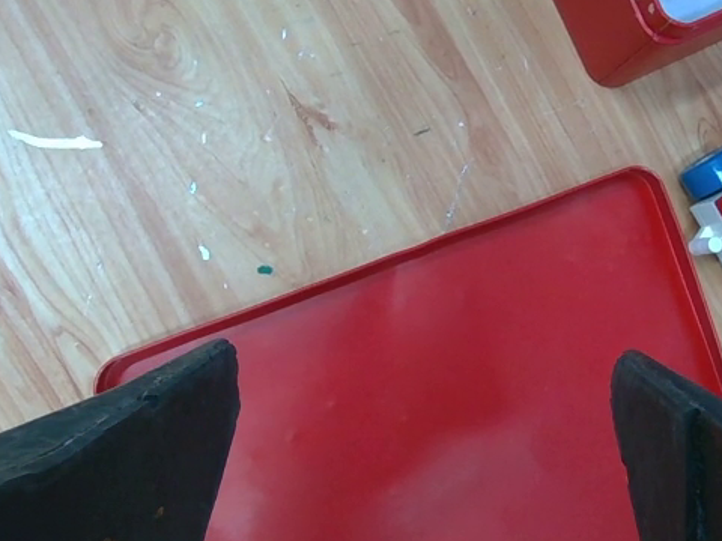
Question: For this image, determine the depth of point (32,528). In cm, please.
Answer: About 8.2 cm

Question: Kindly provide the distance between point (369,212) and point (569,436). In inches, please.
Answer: About 5.1 in

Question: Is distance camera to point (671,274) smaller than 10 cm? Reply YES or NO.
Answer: NO

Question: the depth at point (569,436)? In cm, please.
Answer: About 27.2 cm

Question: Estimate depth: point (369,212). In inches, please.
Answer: About 10.8 in

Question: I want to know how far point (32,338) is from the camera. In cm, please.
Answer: About 27.0 cm

